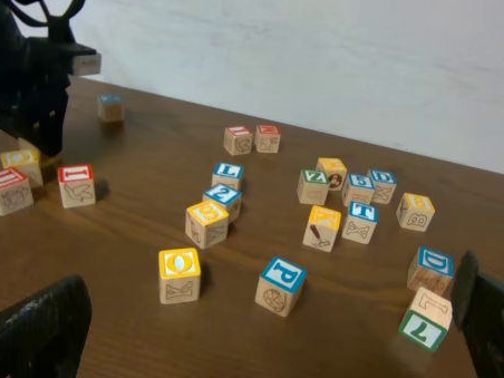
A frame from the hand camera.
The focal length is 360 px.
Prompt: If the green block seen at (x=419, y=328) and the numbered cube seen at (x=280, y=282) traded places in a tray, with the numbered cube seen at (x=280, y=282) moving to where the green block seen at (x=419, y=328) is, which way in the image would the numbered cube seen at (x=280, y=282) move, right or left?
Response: right

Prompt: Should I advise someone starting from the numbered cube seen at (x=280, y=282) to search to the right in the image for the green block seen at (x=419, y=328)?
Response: yes

